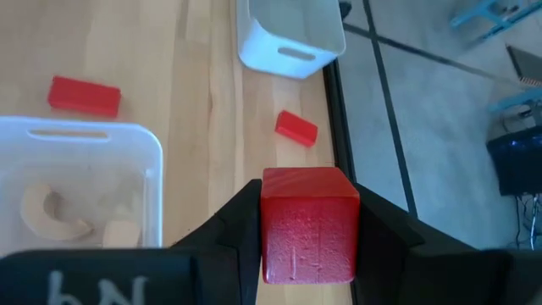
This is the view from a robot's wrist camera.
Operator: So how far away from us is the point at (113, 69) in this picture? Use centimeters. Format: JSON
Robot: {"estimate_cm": 31.6}
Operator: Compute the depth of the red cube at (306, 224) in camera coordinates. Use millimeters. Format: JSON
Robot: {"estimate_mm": 86}
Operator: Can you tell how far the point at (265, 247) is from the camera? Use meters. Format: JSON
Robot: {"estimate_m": 0.088}
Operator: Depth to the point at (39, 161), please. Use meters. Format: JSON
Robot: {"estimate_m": 0.258}
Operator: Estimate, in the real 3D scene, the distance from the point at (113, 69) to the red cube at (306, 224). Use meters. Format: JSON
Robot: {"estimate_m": 0.322}
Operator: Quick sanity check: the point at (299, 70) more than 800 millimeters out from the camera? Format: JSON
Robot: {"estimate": false}
